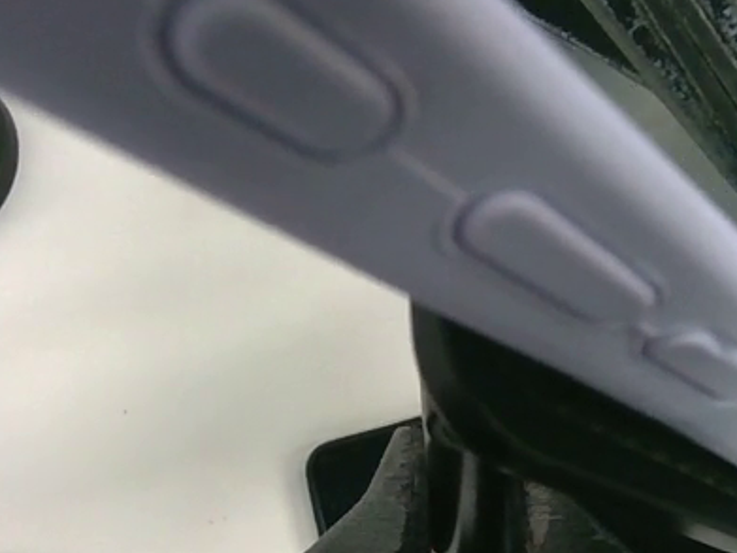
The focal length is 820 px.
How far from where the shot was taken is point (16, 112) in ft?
1.576

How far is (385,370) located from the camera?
1.344 feet

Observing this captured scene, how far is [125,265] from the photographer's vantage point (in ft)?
1.458

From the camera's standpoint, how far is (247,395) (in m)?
0.416

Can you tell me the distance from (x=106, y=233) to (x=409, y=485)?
0.373 meters

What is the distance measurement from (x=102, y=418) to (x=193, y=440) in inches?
1.87

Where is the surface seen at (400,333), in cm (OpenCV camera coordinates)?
(1.7, 2.9, 41.4)

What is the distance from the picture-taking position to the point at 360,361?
1.355 ft

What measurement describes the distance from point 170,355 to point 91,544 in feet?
0.321

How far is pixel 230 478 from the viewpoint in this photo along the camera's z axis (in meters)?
0.405

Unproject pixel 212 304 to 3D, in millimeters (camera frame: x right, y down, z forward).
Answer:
(-78, 15, 432)

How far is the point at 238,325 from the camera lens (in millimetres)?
427

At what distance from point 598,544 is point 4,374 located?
40.7 centimetres

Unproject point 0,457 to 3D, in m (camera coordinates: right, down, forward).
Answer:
(-0.179, 0.090, 0.424)

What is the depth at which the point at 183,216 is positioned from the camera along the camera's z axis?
448 mm

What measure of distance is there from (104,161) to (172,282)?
79mm

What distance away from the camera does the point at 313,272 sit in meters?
0.430

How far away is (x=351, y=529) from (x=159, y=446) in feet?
1.109
